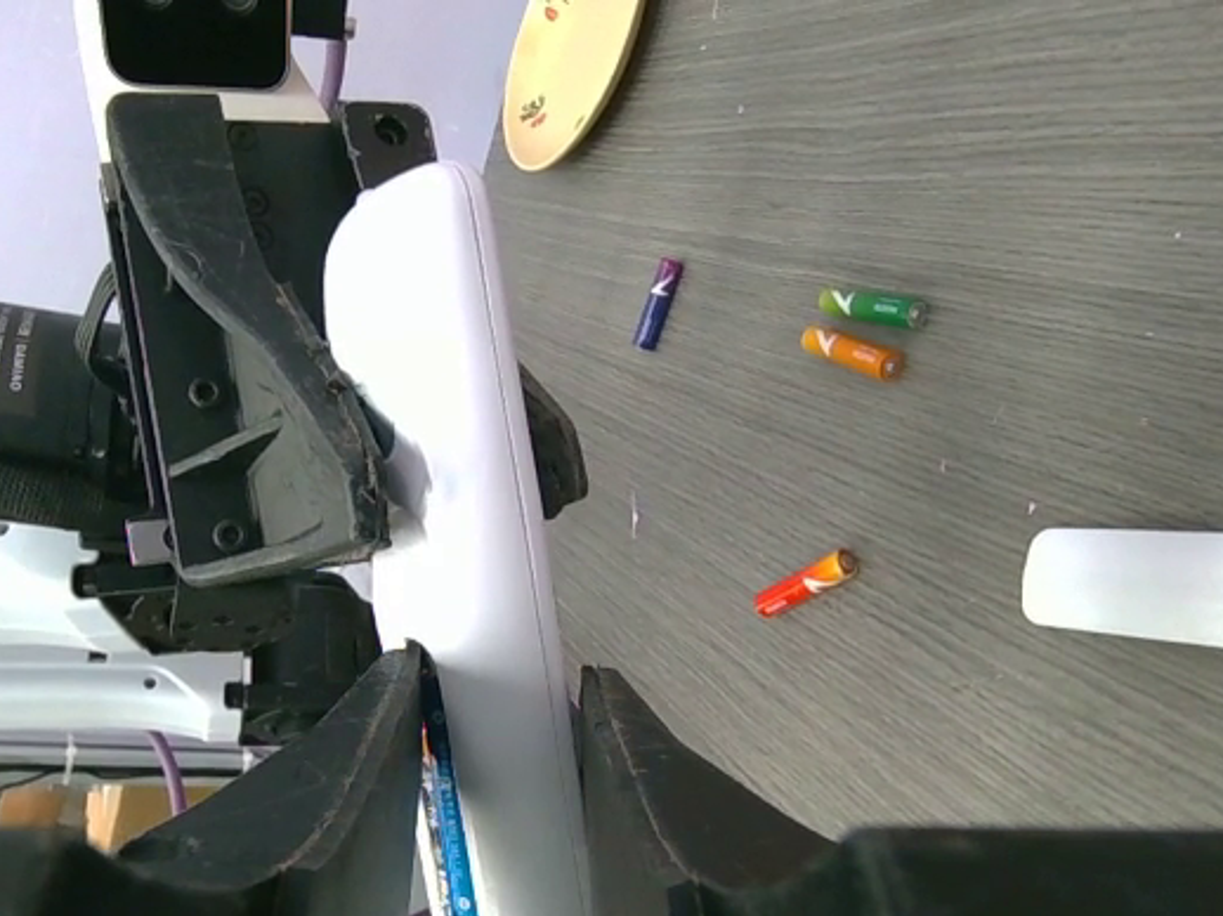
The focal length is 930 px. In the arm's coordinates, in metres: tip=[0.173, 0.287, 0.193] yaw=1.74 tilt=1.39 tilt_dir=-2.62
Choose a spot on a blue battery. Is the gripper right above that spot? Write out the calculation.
Blue battery: at (449, 827)
Going straight down, the gripper lands at: (1135, 743)
Gap right in the image ≈ 0.002 m
Gap up in the image ≈ -0.024 m
Image right, in the arm's axes = (cos(yaw), sin(yaw)) = (cos(1.74), sin(1.74)) = (-0.168, 0.986)
Image up, in the arm's axes = (-sin(yaw), cos(yaw)) = (-0.986, -0.168)
Move = gap right * image right + gap up * image up = 0.002 * (-0.168, 0.986) + (-0.024) * (-0.986, -0.168) = (0.023, 0.006) m
Target = tip + move = (0.173, 0.287) + (0.023, 0.006) = (0.196, 0.293) m
Distance to move = sqrt(0.023^2 + 0.006^2) = 0.024 m
Lined up (within 0.02 m)? 0.024 >= 0.02, so no
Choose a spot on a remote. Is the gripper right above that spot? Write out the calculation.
Remote: at (459, 426)
Going straight down, the gripper lands at: (1135, 743)
Gap right in the image ≈ 0.024 m, ignoring height (the point only appears left of the landing spot because of the viewpoint)
Gap up in the image ≈ 0.029 m
Image right, in the arm's axes = (cos(yaw), sin(yaw)) = (cos(1.74), sin(1.74)) = (-0.168, 0.986)
Image up, in the arm's axes = (-sin(yaw), cos(yaw)) = (-0.986, -0.168)
Move = gap right * image right + gap up * image up = 0.024 * (-0.168, 0.986) + 0.029 * (-0.986, -0.168) = (-0.033, 0.019) m
Target = tip + move = (0.173, 0.287) + (-0.033, 0.019) = (0.140, 0.306) m
Distance to move = sqrt((-0.033)^2 + 0.019^2) = 0.038 m
Lined up (within 0.02 m)? 0.038 >= 0.02, so no
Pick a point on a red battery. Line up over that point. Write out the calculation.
Red battery: at (801, 584)
Going straight down, the gripper lands at: (1135, 743)
Gap right in the image ≈ -0.097 m
Gap up in the image ≈ 0.064 m
Image right, in the arm's axes = (cos(yaw), sin(yaw)) = (cos(1.74), sin(1.74)) = (-0.168, 0.986)
Image up, in the arm's axes = (-sin(yaw), cos(yaw)) = (-0.986, -0.168)
Move = gap right * image right + gap up * image up = -0.097 * (-0.168, 0.986) + 0.064 * (-0.986, -0.168) = (-0.047, -0.106) m
Target = tip + move = (0.173, 0.287) + (-0.047, -0.106) = (0.126, 0.181) m
Distance to move = sqrt((-0.047)^2 + (-0.106)^2) = 0.116 m
Lined up before the move (within 0.02 m)? 0.116 >= 0.02, so no
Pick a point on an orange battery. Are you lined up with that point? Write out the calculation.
Orange battery: at (848, 352)
Going straight down, the gripper lands at: (1135, 743)
Gap right in the image ≈ -0.062 m
Gap up in the image ≈ 0.138 m
Image right, in the arm's axes = (cos(yaw), sin(yaw)) = (cos(1.74), sin(1.74)) = (-0.168, 0.986)
Image up, in the arm's axes = (-sin(yaw), cos(yaw)) = (-0.986, -0.168)
Move = gap right * image right + gap up * image up = -0.062 * (-0.168, 0.986) + 0.138 * (-0.986, -0.168) = (-0.126, -0.084) m
Target = tip + move = (0.173, 0.287) + (-0.126, -0.084) = (0.047, 0.203) m
Distance to move = sqrt((-0.126)^2 + (-0.084)^2) = 0.151 m
Lined up (within 0.02 m)? 0.151 >= 0.02, so no
